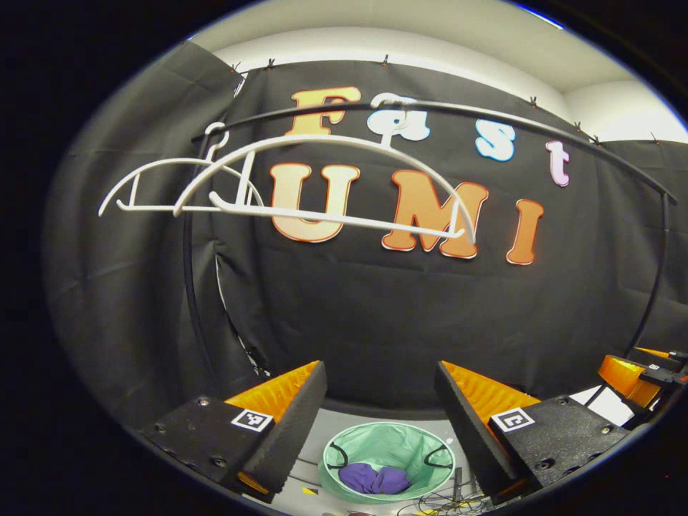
**i need the depth for the point at (400, 178)
a. 130.7 in b. 27.9 in c. 12.9 in d. 60.4 in**
b.

**i need the depth for the point at (231, 236)
a. 67.9 in b. 32.4 in c. 15.5 in**
b.

**i need the depth for the dark rail near (498, 118)
a. 6.6 in b. 4.4 in c. 3.0 in**
a.

